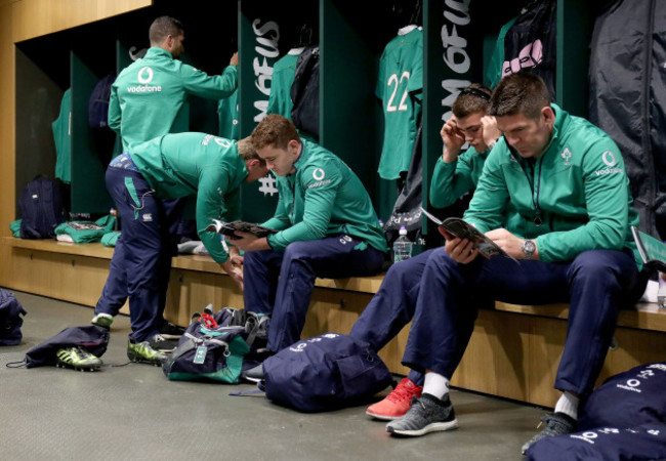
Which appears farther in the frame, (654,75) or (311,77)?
(311,77)

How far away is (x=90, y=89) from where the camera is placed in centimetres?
628

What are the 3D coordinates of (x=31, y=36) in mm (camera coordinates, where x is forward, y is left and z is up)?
(6621, 2269, 1460)

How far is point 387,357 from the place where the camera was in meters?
3.59

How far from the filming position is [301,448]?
249 centimetres

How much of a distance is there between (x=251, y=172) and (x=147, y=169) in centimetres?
49

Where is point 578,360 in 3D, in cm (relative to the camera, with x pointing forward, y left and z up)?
(232, -65, -34)

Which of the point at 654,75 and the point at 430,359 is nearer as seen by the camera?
the point at 430,359

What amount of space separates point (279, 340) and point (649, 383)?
1434 millimetres

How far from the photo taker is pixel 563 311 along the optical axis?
2.78 meters

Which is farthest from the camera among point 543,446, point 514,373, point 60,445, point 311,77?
point 311,77

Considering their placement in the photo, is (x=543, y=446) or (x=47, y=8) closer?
(x=543, y=446)

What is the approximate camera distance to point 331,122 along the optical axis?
4266 mm

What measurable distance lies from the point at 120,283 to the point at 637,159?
247 cm

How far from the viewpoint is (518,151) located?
2.68m

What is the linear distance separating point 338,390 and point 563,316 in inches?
30.1

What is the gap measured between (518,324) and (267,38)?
249 cm

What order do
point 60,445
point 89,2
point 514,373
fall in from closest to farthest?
point 60,445
point 514,373
point 89,2

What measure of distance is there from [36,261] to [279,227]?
3036 millimetres

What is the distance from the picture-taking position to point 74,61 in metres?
6.21

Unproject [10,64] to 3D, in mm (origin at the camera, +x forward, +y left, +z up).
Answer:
(6883, 2519, 1302)

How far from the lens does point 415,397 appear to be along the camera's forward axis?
2.71 m

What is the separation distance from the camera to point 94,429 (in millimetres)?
2697
